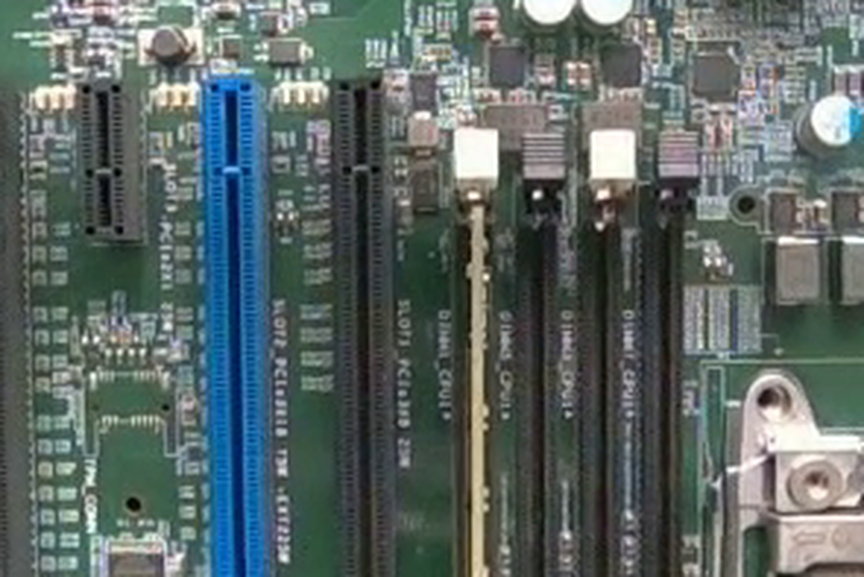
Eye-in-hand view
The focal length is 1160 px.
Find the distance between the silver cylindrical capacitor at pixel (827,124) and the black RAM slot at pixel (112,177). Around 112 millimetres.
